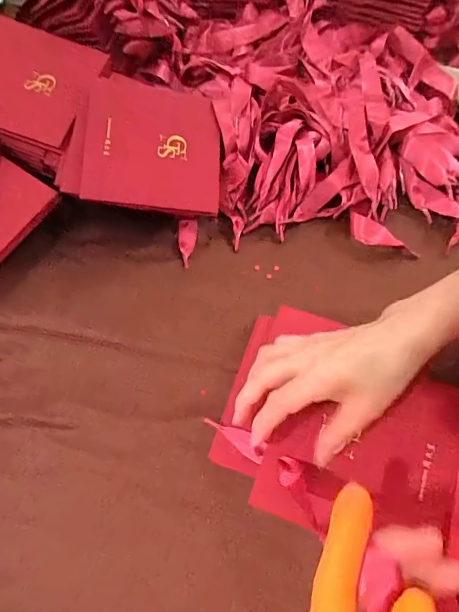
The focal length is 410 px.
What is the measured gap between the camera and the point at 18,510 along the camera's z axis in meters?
0.360

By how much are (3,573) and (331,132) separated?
52.5 cm

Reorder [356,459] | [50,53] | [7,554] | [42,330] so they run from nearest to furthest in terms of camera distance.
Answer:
[356,459] < [7,554] < [42,330] < [50,53]

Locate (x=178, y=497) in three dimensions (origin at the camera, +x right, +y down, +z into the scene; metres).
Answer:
(-0.044, 0.165, 0.353)

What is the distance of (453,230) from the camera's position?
0.425 meters

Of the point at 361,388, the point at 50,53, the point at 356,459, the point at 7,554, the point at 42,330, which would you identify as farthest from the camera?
the point at 50,53

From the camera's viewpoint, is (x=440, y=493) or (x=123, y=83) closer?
(x=440, y=493)

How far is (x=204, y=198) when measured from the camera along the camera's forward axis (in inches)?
17.05

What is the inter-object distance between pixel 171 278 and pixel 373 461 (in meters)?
0.253

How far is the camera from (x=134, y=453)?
1.215 ft

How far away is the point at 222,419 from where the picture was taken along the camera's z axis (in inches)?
14.20

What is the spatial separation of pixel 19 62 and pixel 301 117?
322 millimetres

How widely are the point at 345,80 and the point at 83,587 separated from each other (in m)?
0.569

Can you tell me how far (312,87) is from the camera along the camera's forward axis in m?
0.469

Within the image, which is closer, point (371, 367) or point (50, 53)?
point (371, 367)

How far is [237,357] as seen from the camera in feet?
1.280

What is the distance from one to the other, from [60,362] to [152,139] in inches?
9.77

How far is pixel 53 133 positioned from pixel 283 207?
0.843 feet

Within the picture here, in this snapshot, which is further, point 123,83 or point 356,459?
point 123,83

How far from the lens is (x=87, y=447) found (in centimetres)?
37.3

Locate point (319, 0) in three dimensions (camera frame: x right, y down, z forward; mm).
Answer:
(110, -372, 499)

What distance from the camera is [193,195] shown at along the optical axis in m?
0.431

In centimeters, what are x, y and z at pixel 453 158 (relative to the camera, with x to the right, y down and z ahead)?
(24.1, -15.9, 44.1)
